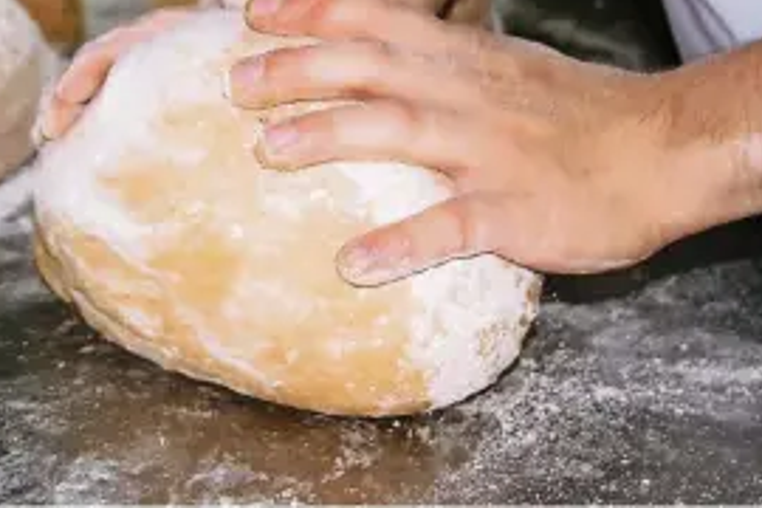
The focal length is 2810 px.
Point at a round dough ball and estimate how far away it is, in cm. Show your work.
Pixel: (258, 249)
Edges: (66, 136), (489, 379)
Apparent size = sqrt((489 - 66)^2 + (379 - 136)^2) = 488 px
Physical size: about 20.2 cm
Distance = focal length * physical size / apparent size = 2810 * 20.2 / 488 = 116.3 cm
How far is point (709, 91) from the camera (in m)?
1.11
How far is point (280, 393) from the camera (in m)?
1.17
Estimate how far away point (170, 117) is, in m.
1.17
